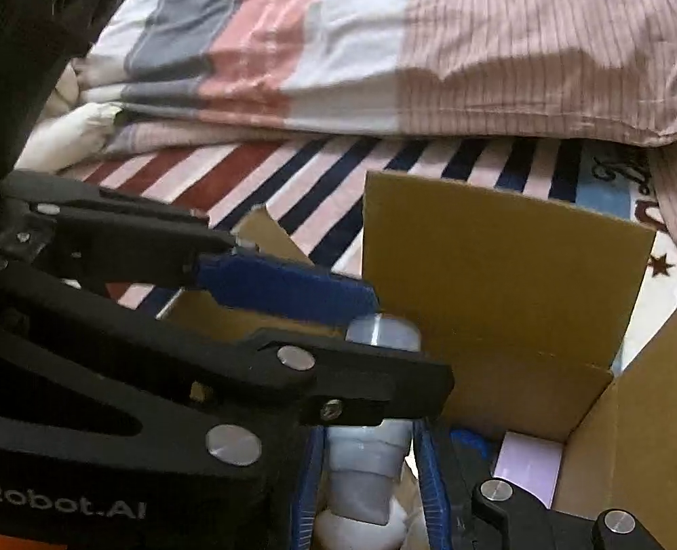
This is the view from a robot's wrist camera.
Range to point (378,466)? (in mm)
99 mm.

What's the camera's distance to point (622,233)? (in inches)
5.5 in.

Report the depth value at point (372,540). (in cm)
19.1 cm.

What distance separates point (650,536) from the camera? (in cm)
5.2 cm.

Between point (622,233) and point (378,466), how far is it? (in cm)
13.0 cm.

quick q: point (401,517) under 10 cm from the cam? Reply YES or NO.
NO.

